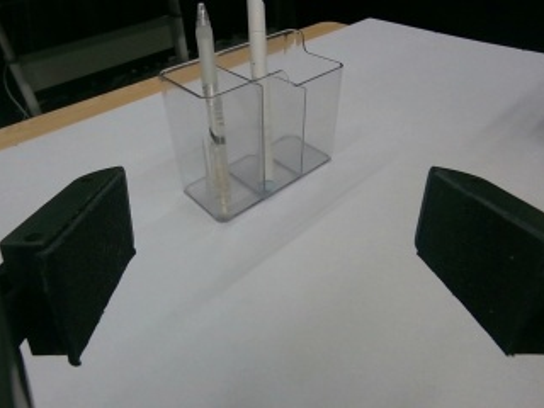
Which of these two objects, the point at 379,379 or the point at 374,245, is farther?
the point at 374,245

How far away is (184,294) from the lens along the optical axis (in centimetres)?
23.1

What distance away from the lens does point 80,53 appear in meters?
1.588

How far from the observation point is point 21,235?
6.6 cm

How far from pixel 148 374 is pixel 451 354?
161 mm

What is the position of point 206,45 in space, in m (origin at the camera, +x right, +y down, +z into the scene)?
(-0.045, -0.109, 0.249)

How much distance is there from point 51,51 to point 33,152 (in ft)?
4.871

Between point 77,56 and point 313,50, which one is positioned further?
point 77,56

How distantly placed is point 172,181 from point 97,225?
24.9 centimetres

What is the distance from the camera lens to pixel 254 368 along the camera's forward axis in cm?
19.5

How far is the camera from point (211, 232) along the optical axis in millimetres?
274

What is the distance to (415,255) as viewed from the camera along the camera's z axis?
0.254 meters

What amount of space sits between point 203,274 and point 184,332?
42 mm

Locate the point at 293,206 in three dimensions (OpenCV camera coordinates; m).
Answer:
(0.016, 0.002, 0.294)

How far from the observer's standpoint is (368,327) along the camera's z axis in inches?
8.40

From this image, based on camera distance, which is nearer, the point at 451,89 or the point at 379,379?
the point at 379,379

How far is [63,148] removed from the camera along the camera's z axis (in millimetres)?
370
